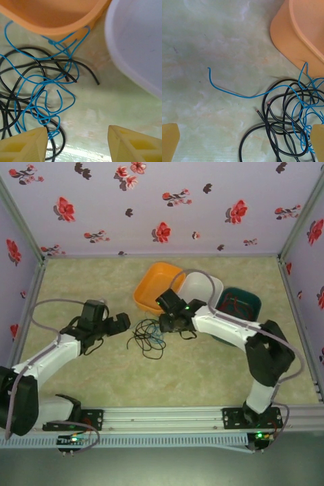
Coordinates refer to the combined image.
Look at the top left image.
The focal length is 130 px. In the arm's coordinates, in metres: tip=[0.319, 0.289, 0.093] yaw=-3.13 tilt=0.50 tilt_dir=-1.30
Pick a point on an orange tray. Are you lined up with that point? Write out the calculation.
Orange tray: pixel (51, 17)
Where the gripper would land: (85, 111)
Error right in the image ≈ -0.043 m
Error up in the image ≈ 0.127 m
Image right, in the arm's axes = (cos(yaw), sin(yaw)) = (cos(-3.13), sin(-3.13)) = (-1.000, -0.012)
Image up, in the arm's axes = (-sin(yaw), cos(yaw)) = (0.012, -1.000)
Move = error right × image right + error up × image up = -0.043 × (-1.000, -0.012) + 0.127 × (0.012, -1.000) = (0.045, -0.126) m
New position = tip + move = (0.319, 0.289) + (0.045, -0.126) = (0.364, 0.163) m
Length of the move = √(0.045² + (-0.126)²) = 0.134 m
Lined up (within 0.02 m)? 0.134 ≥ 0.02, so no
